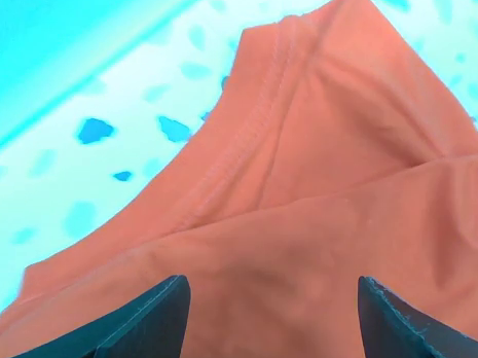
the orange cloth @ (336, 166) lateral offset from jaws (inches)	right by 1.2
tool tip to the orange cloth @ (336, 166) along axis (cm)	7.6
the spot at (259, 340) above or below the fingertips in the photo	below
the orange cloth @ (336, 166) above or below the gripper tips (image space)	above
